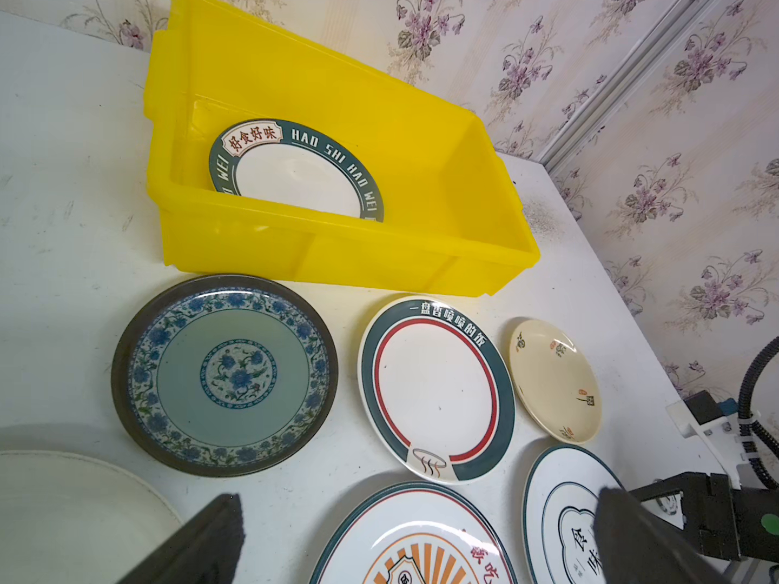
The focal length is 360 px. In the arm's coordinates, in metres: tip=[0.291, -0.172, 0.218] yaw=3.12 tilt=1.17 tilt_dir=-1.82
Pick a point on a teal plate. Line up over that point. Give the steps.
Teal plate: at (225, 365)
Where the gripper would land: (272, 566)
Error right in the image: about -0.064 m
Error up in the image: about 0.120 m
Image right, in the arm's axes = (cos(yaw), sin(yaw)) = (cos(3.12), sin(3.12)) = (-1.000, 0.022)
Image up, in the arm's axes = (-sin(yaw), cos(yaw)) = (-0.022, -1.000)
Move = error right * image right + error up * image up = -0.064 * (-1.000, 0.022) + 0.120 * (-0.022, -1.000) = (0.061, -0.121) m
Target = tip + move = (0.291, -0.172) + (0.061, -0.121) = (0.352, -0.293) m
Length of the move = sqrt(0.061^2 + (-0.121)^2) = 0.136 m
Lined up before moving (within 0.02 m)? 0.136 >= 0.02, so no
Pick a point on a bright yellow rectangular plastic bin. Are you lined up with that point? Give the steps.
Bright yellow rectangular plastic bin: at (232, 70)
Where the gripper would land: (272, 566)
Error right in the image: about -0.143 m
Error up in the image: about 0.401 m
Image right, in the arm's axes = (cos(yaw), sin(yaw)) = (cos(3.12), sin(3.12)) = (-1.000, 0.022)
Image up, in the arm's axes = (-sin(yaw), cos(yaw)) = (-0.022, -1.000)
Move = error right * image right + error up * image up = -0.143 * (-1.000, 0.022) + 0.401 * (-0.022, -1.000) = (0.134, -0.404) m
Target = tip + move = (0.291, -0.172) + (0.134, -0.404) = (0.425, -0.576) m
Length of the move = sqrt(0.134^2 + (-0.404)^2) = 0.426 m
Lined up (within 0.02 m)? 0.426 >= 0.02, so no
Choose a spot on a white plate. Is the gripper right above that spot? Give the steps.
White plate: at (413, 566)
Where the gripper would land: (272, 566)
Error right in the image: about 0.103 m
Error up in the image: about 0.002 m
Image right, in the arm's axes = (cos(yaw), sin(yaw)) = (cos(3.12), sin(3.12)) = (-1.000, 0.022)
Image up, in the arm's axes = (-sin(yaw), cos(yaw)) = (-0.022, -1.000)
Move = error right * image right + error up * image up = 0.103 * (-1.000, 0.022) + 0.002 * (-0.022, -1.000) = (-0.103, 0.000) m
Target = tip + move = (0.291, -0.172) + (-0.103, 0.000) = (0.188, -0.172) m
Length of the move = sqrt((-0.103)^2 + 0.000^2) = 0.103 m
Lined up (within 0.02 m)? 0.103 >= 0.02, so no
